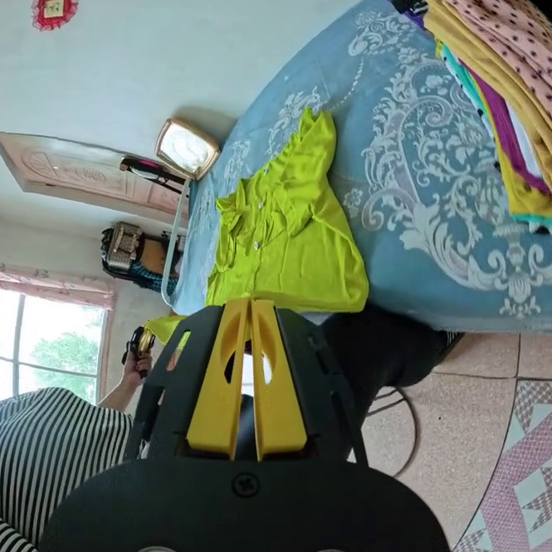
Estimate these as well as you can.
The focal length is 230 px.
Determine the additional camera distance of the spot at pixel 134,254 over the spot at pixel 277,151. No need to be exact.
6 feet.

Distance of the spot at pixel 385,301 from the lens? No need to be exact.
1 foot.

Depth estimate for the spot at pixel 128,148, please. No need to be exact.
4 feet.

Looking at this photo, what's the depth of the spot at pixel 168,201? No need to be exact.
7 feet.

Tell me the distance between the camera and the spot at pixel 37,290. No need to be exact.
7 feet.

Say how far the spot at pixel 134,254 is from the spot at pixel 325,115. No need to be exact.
9 feet.

